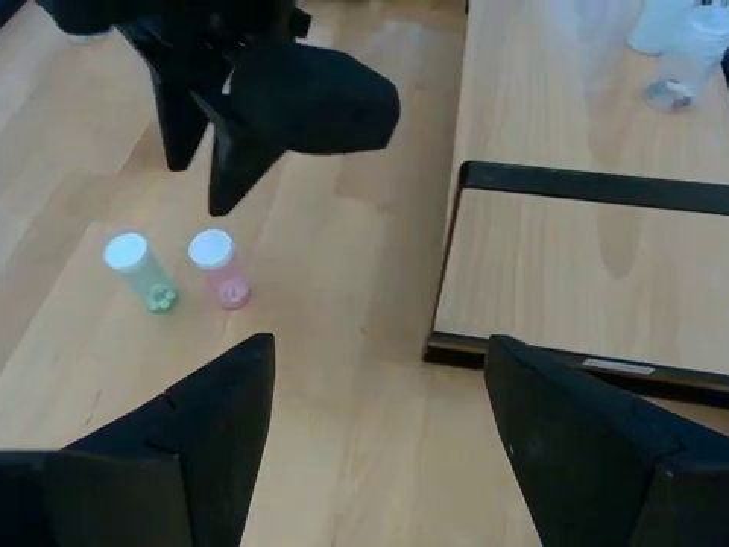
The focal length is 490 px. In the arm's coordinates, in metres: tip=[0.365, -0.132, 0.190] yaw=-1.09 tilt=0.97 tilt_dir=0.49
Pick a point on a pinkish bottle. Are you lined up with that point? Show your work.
Pinkish bottle: at (211, 245)
Going straight down, the gripper lands at: (359, 521)
Error right in the picture: about -0.088 m
Error up in the picture: about 0.143 m
Picture right, in the arm's axes = (cos(yaw), sin(yaw)) = (cos(-1.09), sin(-1.09)) = (0.462, -0.887)
Picture up, in the arm's axes = (-sin(yaw), cos(yaw)) = (0.887, 0.462)
Move = error right * picture right + error up * picture up = -0.088 * (0.462, -0.887) + 0.143 * (0.887, 0.462) = (0.086, 0.144) m
Target = tip + move = (0.365, -0.132) + (0.086, 0.144) = (0.451, 0.012) m
Distance to move = sqrt(0.086^2 + 0.144^2) = 0.168 m
Lined up (within 0.02 m)? 0.168 >= 0.02, so no
